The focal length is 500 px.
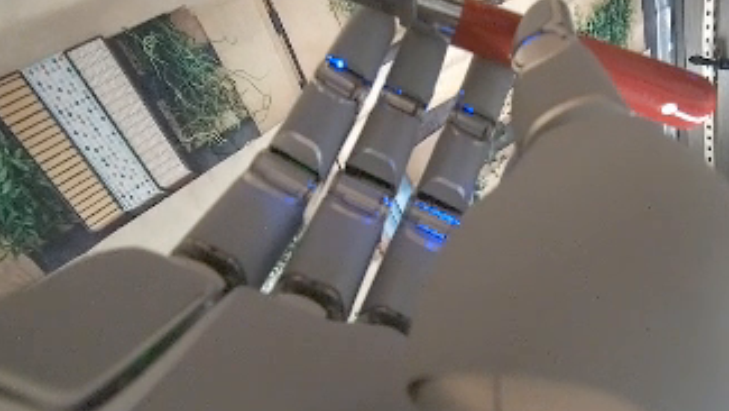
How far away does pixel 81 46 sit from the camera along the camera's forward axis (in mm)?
454

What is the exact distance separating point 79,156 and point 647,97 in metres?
0.452

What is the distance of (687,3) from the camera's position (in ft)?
5.649

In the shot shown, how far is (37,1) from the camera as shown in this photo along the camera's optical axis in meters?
0.436

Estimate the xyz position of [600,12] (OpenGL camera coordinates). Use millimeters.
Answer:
(375, 285, -737)

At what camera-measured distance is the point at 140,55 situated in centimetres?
47.7

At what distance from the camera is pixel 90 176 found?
47.3 cm

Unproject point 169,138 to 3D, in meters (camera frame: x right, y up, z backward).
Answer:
(-0.170, 0.056, -0.501)

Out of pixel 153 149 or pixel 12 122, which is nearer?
pixel 12 122

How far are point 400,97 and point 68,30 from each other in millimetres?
399

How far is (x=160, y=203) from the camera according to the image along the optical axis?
19.79 inches

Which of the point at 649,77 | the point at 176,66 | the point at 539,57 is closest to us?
the point at 539,57

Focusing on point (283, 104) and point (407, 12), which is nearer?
point (407, 12)

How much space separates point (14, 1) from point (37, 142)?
9.6 cm

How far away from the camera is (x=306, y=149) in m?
0.126

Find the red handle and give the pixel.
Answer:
[617, 68]

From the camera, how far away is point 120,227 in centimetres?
48.8

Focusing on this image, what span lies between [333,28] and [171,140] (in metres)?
0.198
